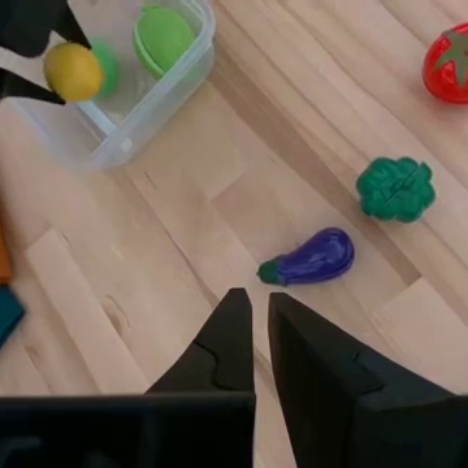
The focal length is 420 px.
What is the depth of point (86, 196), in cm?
40.2
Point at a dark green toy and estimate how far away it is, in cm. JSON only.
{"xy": [394, 187], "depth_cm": 27.5}
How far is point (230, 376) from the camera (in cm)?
6.4
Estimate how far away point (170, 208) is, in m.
0.38
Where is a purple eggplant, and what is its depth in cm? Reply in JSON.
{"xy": [320, 260], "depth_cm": 30.7}
